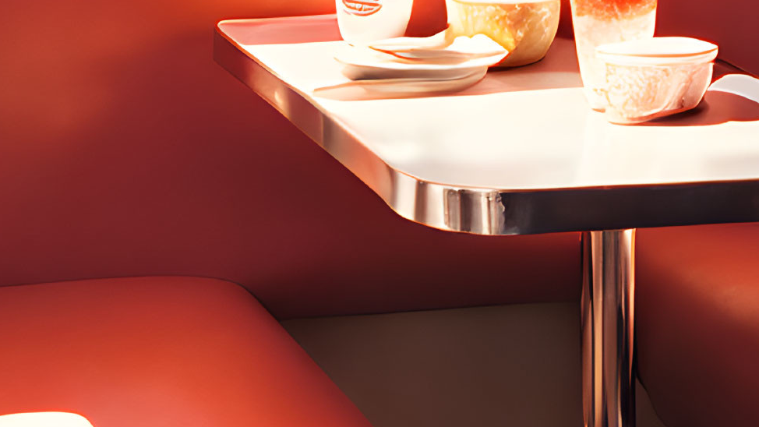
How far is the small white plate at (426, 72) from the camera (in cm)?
183.0
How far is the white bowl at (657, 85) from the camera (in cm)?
168.4
